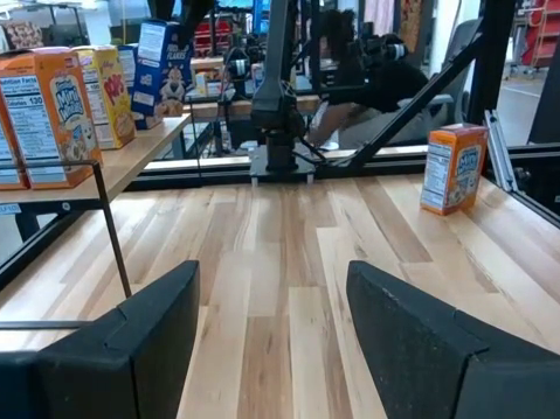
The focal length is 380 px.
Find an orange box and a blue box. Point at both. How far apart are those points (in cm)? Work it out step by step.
Orange box: pixel (456, 153), depth ≈ 51.6 cm
Blue box: pixel (163, 58), depth ≈ 52.3 cm
Offset across the image ≈ 42.5 cm
Depth offset = 52.3 − 51.6 = 0.7 cm
Straight-line distance = √(offset across the image² + depth offset²) = √(42.5² + 0.7²) = 42.5 cm
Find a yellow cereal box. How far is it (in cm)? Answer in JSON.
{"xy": [110, 114], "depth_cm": 47.0}
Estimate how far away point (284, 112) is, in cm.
69.6
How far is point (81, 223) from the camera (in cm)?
64.7
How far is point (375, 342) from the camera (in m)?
0.088
